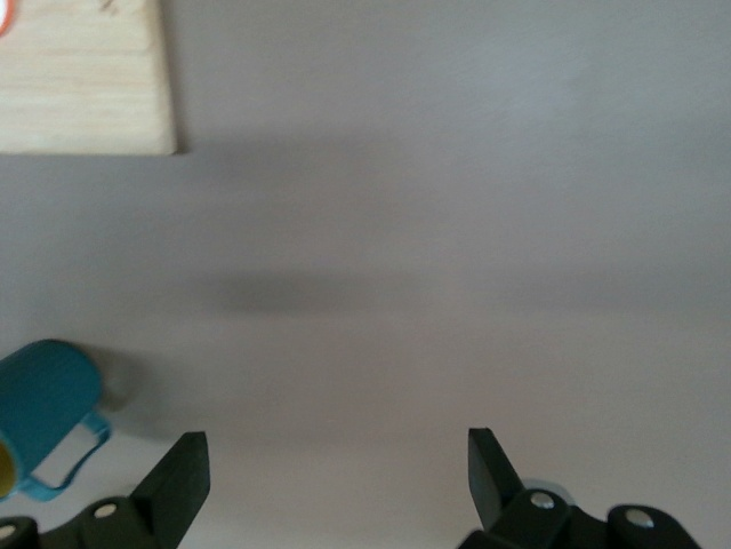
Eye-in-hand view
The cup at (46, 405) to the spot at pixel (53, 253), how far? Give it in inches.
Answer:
4.5 inches
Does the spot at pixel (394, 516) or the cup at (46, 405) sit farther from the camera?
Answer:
the spot at pixel (394, 516)
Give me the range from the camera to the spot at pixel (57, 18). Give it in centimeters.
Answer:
26.8 centimeters
